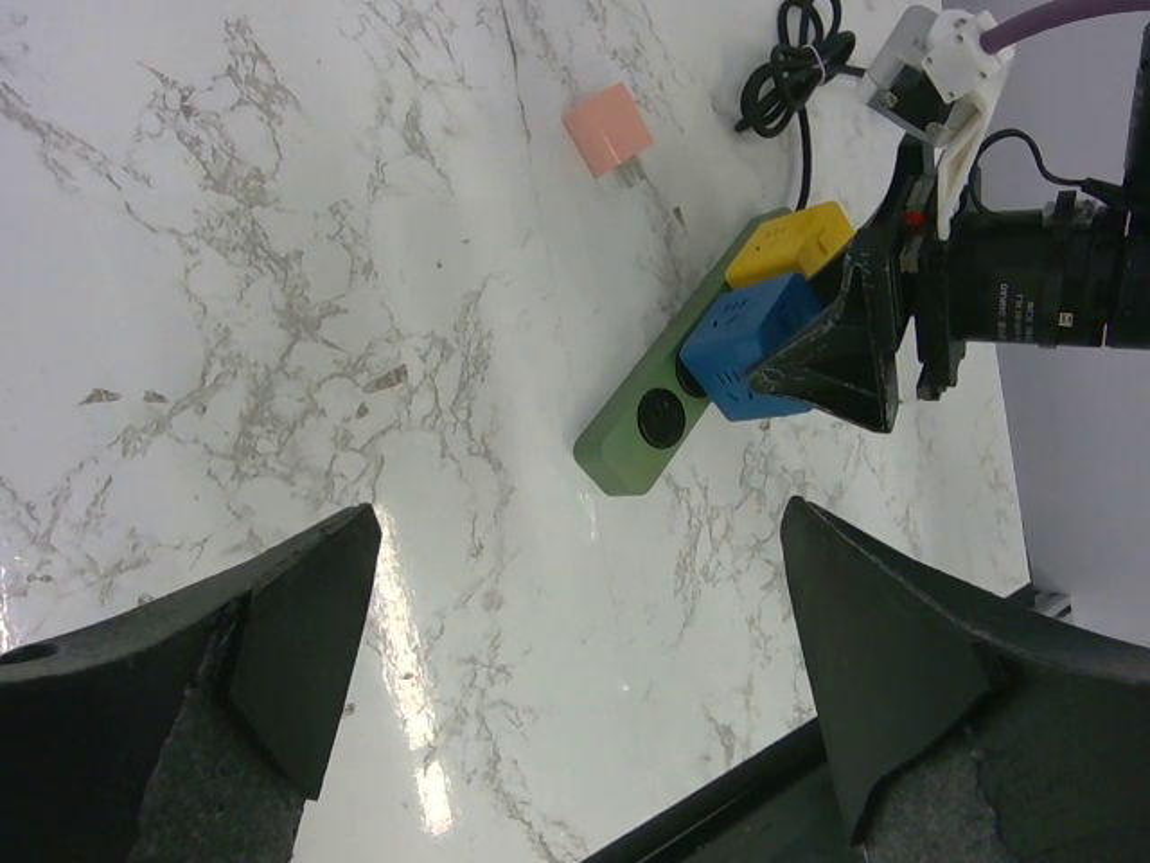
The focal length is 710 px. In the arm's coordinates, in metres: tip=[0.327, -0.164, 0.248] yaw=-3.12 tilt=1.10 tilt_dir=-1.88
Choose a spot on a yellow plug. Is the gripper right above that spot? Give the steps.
Yellow plug: pixel (800, 241)
Going straight down, the gripper lands at: (328, 525)
Error right in the image ≈ 0.247 m
Error up in the image ≈ 0.167 m
Image right, in the arm's axes = (cos(yaw), sin(yaw)) = (cos(-3.12), sin(-3.12)) = (-1.000, -0.022)
Image up, in the arm's axes = (-sin(yaw), cos(yaw)) = (0.022, -1.000)
Move = error right × image right + error up × image up = 0.247 × (-1.000, -0.022) + 0.167 × (0.022, -1.000) = (-0.243, -0.172) m
Target = tip + move = (0.327, -0.164) + (-0.243, -0.172) = (0.084, -0.336) m
Distance to move = √((-0.243)² + (-0.172)²) = 0.298 m
Lined up (within 0.02 m)? 0.298 ≥ 0.02, so no
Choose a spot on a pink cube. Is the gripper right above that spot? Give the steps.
Pink cube: pixel (608, 130)
Going straight down, the gripper lands at: (328, 525)
Error right in the image ≈ 0.146 m
Error up in the image ≈ 0.236 m
Image right, in the arm's axes = (cos(yaw), sin(yaw)) = (cos(-3.12), sin(-3.12)) = (-1.000, -0.022)
Image up, in the arm's axes = (-sin(yaw), cos(yaw)) = (0.022, -1.000)
Move = error right × image right + error up × image up = 0.146 × (-1.000, -0.022) + 0.236 × (0.022, -1.000) = (-0.141, -0.239) m
Target = tip + move = (0.327, -0.164) + (-0.141, -0.239) = (0.186, -0.403) m
Distance to move = √((-0.141)² + (-0.239)²) = 0.277 m
Lined up (within 0.02 m)? 0.277 ≥ 0.02, so no
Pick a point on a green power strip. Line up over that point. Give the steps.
Green power strip: pixel (629, 444)
Going straight down, the gripper lands at: (328, 525)
Error right in the image ≈ 0.163 m
Error up in the image ≈ 0.045 m
Image right, in the arm's axes = (cos(yaw), sin(yaw)) = (cos(-3.12), sin(-3.12)) = (-1.000, -0.022)
Image up, in the arm's axes = (-sin(yaw), cos(yaw)) = (0.022, -1.000)
Move = error right × image right + error up × image up = 0.163 × (-1.000, -0.022) + 0.045 × (0.022, -1.000) = (-0.162, -0.049) m
Target = tip + move = (0.327, -0.164) + (-0.162, -0.049) = (0.165, -0.213) m
Distance to move = √((-0.162)² + (-0.049)²) = 0.169 m
Lined up to begin with (within 0.02 m)? 0.169 ≥ 0.02, so no
